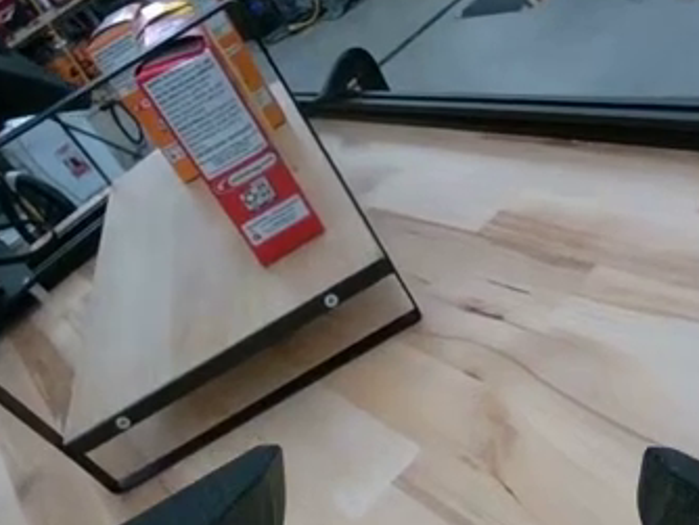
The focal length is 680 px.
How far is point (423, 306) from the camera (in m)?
0.39
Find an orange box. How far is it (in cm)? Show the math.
Position in the image: (189, 82)
Edges: (199, 171), (263, 127)
Size in the image = √((263 - 199)² + (171 - 127)²) = 78 px
Actual size ≈ 4.1 cm
Distance = focal length × actual size / size in the image = 680 × 4.1 / 78 = 35.7 cm
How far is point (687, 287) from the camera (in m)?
0.31
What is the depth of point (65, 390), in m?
0.51
